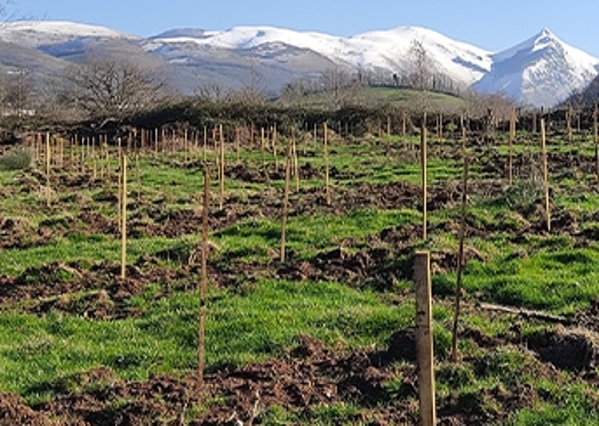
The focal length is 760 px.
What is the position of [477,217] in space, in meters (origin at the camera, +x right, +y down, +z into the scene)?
(3.47, 0.08, 14.72)

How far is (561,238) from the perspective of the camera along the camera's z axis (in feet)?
41.2

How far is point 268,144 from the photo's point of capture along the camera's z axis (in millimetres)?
39184

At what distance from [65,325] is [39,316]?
0.66m

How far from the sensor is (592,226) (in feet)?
43.5

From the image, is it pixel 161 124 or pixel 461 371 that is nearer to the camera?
pixel 461 371

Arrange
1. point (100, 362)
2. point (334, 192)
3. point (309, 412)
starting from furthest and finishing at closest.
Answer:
point (334, 192), point (100, 362), point (309, 412)

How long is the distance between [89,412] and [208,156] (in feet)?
88.3

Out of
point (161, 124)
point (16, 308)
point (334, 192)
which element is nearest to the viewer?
point (16, 308)

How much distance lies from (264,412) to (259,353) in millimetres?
1716

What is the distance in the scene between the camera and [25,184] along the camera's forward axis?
79.5 feet

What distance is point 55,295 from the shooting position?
11365mm

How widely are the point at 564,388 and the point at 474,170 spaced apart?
16.7m

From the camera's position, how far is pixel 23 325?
10070mm

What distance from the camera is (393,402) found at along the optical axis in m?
7.05

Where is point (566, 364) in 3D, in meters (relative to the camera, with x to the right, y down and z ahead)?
(2.65, 1.50, 7.55)

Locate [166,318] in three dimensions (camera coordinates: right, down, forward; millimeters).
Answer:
(-1643, 1305, 9828)

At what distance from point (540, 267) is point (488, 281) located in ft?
3.23

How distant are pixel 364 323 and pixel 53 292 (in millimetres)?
5070

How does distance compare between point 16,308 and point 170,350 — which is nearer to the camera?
point 170,350

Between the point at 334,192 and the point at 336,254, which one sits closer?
the point at 336,254

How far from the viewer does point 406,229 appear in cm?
1372

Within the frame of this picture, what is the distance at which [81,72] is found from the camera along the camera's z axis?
62.0 m
